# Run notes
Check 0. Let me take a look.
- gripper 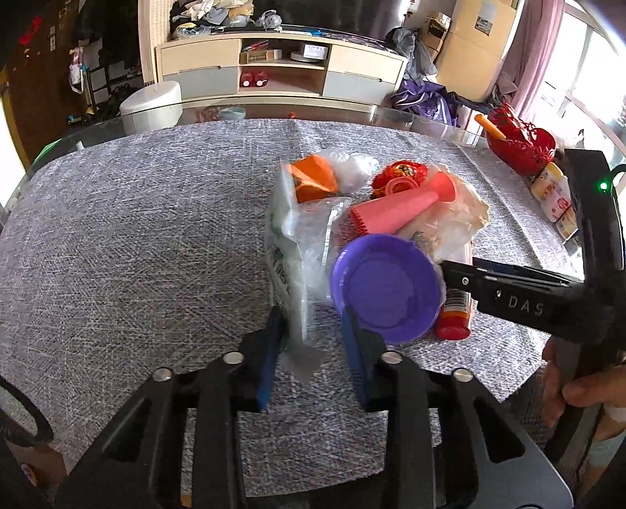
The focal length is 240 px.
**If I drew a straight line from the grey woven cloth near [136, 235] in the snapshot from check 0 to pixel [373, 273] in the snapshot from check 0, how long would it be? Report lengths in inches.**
7.5

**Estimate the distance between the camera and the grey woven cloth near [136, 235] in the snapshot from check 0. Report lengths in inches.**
6.4

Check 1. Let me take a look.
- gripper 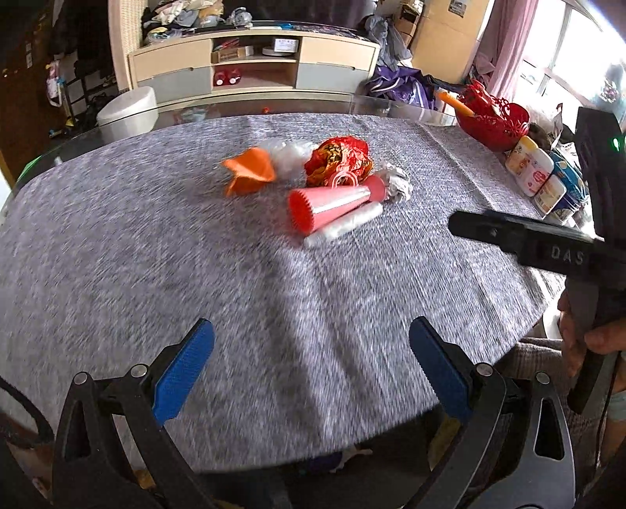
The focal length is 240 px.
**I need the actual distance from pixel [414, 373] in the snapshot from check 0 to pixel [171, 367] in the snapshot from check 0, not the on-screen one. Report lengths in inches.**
5.2

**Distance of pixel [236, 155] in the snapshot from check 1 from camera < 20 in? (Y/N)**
Y.

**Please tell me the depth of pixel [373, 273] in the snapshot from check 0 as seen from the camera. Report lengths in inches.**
6.3

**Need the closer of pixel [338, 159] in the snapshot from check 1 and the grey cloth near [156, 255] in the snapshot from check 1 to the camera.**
grey cloth near [156, 255] in the snapshot from check 1

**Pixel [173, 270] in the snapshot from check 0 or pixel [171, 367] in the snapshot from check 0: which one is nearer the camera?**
pixel [171, 367] in the snapshot from check 0

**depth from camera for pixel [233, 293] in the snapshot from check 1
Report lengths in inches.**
6.3

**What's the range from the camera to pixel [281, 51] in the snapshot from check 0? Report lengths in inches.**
41.8

